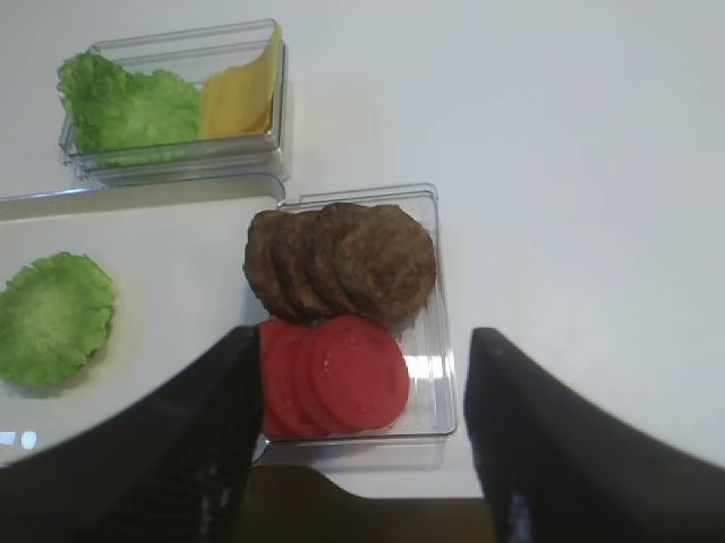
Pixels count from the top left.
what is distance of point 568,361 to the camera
~41.5 cm
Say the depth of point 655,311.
~42.2 cm
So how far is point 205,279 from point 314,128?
~18.2 cm
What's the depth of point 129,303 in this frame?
~49.0 cm
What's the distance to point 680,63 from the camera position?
~51.4 cm
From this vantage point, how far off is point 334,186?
~51.3 cm
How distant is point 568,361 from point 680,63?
~30.8 cm
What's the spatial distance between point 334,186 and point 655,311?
~28.5 cm
